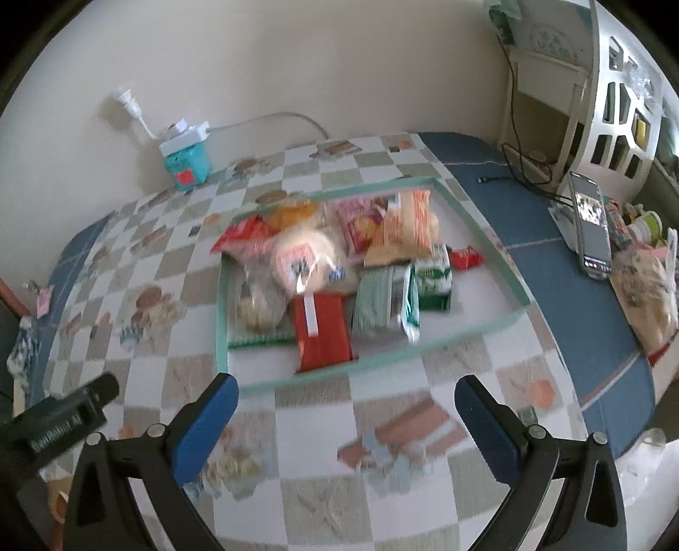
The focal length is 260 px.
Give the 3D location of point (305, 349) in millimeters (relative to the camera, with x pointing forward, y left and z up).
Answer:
(206, 31, -41)

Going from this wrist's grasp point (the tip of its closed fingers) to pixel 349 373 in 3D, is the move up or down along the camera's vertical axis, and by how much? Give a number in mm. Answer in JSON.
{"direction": "down", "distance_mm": 28}

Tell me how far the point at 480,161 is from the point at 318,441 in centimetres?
54.3

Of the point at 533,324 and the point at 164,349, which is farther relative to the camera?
the point at 164,349

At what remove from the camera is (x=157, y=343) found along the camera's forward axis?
25.1cm

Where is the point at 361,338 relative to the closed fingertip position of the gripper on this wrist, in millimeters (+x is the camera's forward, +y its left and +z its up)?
(106, -14, 1)

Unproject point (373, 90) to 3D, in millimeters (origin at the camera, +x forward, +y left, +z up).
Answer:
(420, -62, 443)

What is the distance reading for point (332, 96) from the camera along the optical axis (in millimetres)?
423

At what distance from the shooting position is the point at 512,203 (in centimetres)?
34.0

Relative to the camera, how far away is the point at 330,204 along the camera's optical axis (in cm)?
33.2

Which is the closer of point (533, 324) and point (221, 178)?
point (533, 324)

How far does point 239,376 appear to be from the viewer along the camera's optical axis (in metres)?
0.223

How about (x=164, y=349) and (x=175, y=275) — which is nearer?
(x=164, y=349)

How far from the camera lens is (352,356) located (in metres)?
0.211

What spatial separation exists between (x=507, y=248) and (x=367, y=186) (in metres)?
0.203

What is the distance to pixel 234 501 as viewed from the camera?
15.6 cm

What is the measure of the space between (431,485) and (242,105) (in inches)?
25.83

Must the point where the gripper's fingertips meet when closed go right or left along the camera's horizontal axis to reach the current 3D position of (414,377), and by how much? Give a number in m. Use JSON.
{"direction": "right", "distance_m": 0.059}

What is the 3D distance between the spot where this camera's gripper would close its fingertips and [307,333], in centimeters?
8.7

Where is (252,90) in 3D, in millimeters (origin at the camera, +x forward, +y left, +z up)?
(375, 185, 420)

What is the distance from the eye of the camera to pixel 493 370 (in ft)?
0.678

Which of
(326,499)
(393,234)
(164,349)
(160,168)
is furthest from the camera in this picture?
(160,168)

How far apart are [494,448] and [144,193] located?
78.1 centimetres

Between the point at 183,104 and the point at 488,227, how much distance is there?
613 millimetres

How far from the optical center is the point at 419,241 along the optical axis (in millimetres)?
216

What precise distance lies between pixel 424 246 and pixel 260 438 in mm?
218

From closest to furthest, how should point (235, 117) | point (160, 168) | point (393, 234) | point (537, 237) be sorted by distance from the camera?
point (393, 234), point (537, 237), point (235, 117), point (160, 168)
